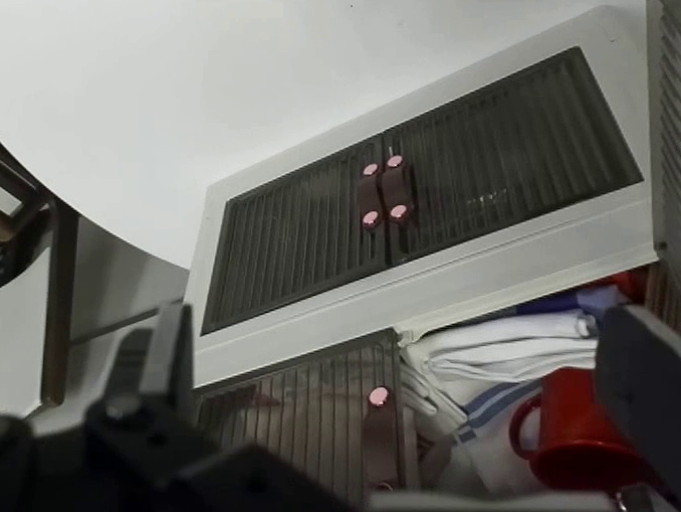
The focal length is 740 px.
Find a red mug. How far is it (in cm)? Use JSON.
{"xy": [578, 434], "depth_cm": 51.6}
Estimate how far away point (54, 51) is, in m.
0.85
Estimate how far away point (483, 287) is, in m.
0.56
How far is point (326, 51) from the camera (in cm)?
81.9
